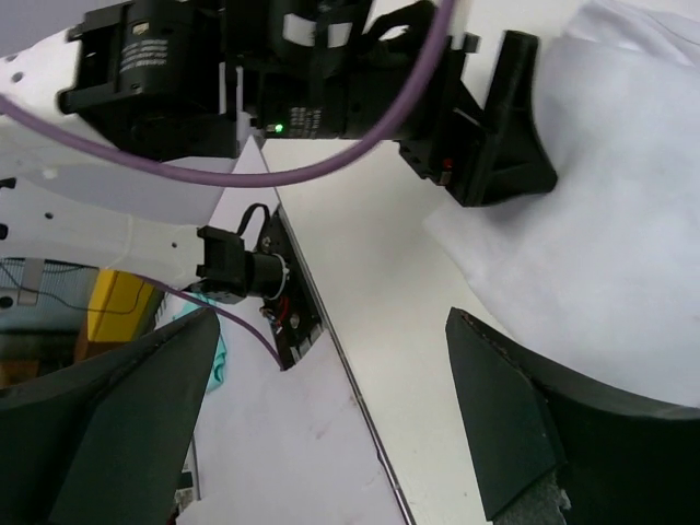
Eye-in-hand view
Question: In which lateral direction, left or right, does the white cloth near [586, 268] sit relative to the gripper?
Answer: right

